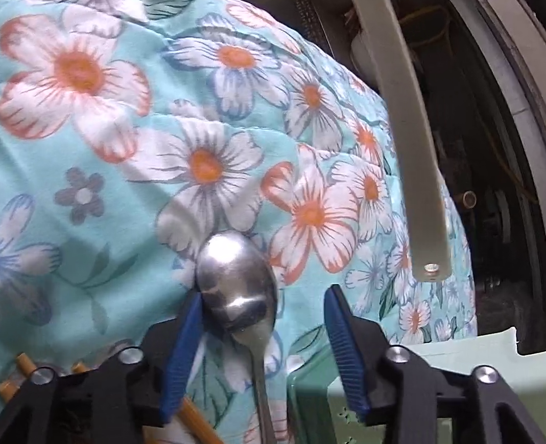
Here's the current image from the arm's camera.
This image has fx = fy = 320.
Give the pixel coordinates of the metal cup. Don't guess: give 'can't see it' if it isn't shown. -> can't see it
Where in the image can you see the stainless steel spoon? Don't guess: give 'can't see it' if it isn't shown. -> x=237, y=285
